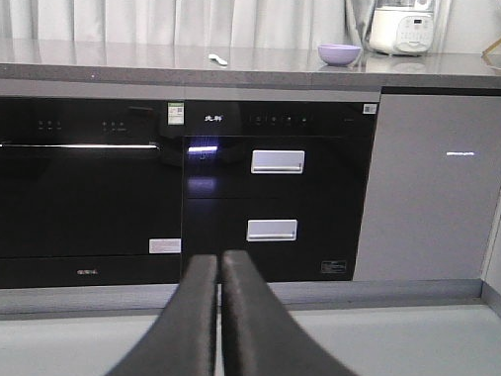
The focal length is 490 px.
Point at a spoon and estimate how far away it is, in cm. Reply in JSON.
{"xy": [218, 59], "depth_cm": 151.5}
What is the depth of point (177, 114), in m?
1.43
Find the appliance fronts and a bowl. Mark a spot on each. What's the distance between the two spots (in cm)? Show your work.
Appliance fronts: pixel (79, 193), depth ≈ 147.3 cm
Bowl: pixel (338, 53), depth ≈ 150.2 cm
Difference in the image plane ≈ 88.6 cm
Depth difference = 150.2 − 147.3 = 2.9 cm
Distance = √(difference in the image plane² + depth difference²) = √(88.6² + 2.9²) = 88.6 cm
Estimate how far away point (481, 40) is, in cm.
209.0
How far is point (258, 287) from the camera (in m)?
0.10
